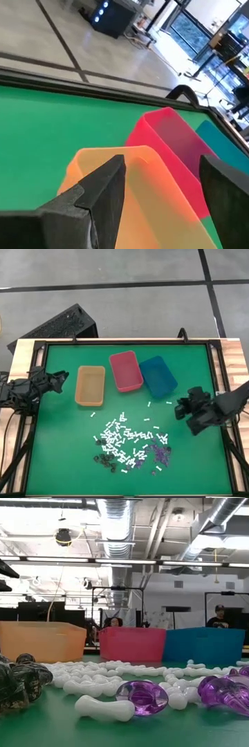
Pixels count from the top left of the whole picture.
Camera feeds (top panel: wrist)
Q1. If the end effector should aim straight at the orange bin at x=146, y=187, what in-plane move is needed? [centimetres]
A1. 0.3cm to the left, then 13.8cm down.

Q2. how much further forward from the fingertips to the orange bin at x=146, y=187
[centimetres]
A2. 18.1cm.

